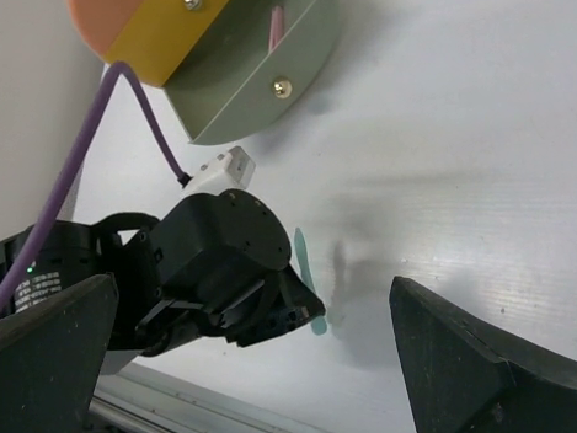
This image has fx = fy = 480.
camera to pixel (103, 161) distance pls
80.2 cm
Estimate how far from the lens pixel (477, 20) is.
45.9 cm
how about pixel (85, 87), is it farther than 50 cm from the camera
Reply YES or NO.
YES
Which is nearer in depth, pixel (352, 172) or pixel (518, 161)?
Pixel (518, 161)
